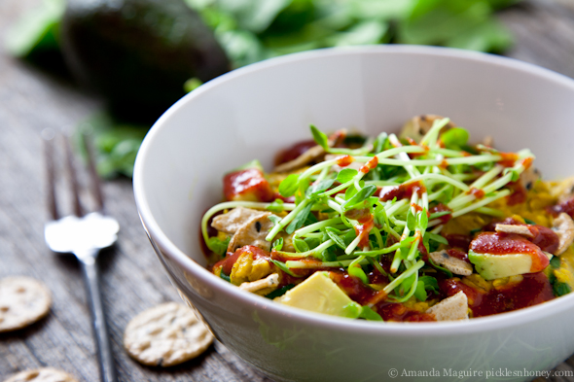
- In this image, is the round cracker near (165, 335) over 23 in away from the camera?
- nope
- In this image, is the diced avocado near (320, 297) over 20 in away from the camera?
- nope
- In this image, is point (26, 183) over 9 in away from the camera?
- yep
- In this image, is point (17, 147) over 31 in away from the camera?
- nope
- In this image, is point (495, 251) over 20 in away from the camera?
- nope
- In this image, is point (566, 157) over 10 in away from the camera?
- yep
